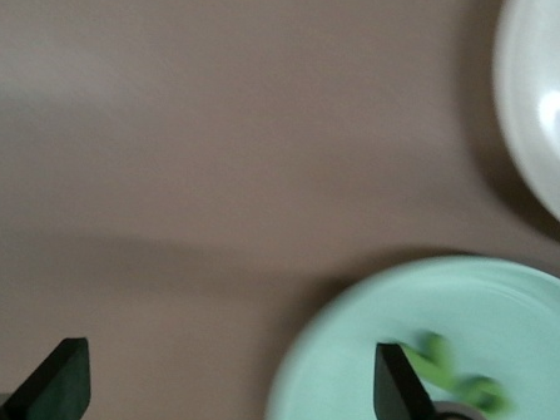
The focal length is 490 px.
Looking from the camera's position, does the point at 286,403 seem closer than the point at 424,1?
No

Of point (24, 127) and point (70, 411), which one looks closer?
point (70, 411)

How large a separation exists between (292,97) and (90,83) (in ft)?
0.35

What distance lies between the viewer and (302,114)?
10.03 inches

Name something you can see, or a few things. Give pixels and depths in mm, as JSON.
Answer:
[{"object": "green plate", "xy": [361, 404], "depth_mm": 277}, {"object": "green letters", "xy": [449, 378], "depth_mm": 271}]

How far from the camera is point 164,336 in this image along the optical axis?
277mm

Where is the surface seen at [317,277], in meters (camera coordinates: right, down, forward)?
(0.020, 0.037, 0.270)

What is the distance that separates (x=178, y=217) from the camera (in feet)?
0.87

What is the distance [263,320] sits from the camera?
275mm

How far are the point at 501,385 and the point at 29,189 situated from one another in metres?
0.28

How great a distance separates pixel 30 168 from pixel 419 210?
0.21 metres

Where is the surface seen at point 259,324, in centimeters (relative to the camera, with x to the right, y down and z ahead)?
(-1.1, 6.3, 27.5)

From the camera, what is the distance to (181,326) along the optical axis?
27.6cm

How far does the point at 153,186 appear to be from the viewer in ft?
0.86

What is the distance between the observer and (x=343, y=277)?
27.0 cm

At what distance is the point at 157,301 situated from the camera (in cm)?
27.3

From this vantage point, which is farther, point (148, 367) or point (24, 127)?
point (148, 367)

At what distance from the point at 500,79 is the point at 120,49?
194 millimetres
